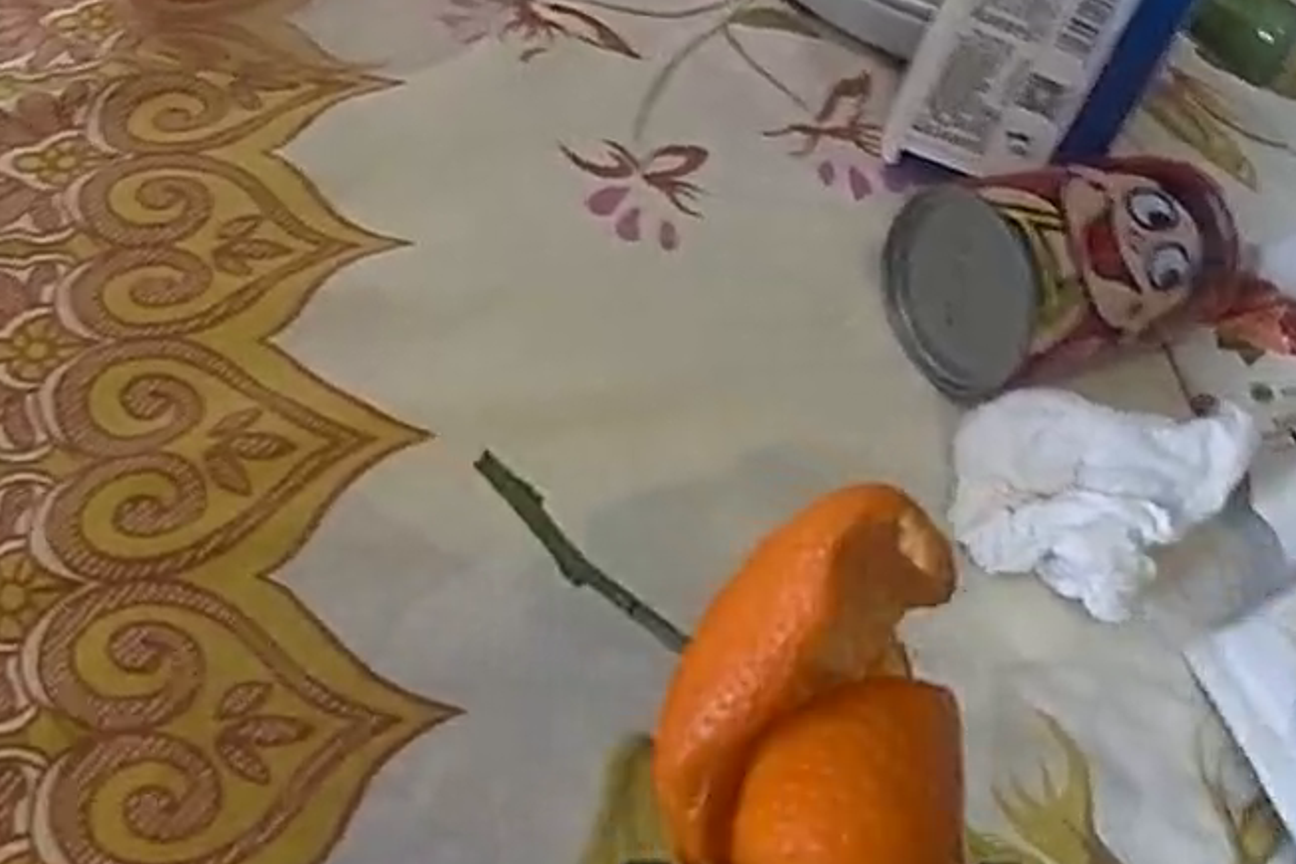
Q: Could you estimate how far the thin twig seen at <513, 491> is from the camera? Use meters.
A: 0.243 m
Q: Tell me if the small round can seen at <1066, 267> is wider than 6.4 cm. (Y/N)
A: N
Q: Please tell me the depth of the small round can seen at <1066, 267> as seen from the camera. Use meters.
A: 0.264 m
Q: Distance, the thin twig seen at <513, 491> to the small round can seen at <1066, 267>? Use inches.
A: 5.1 in
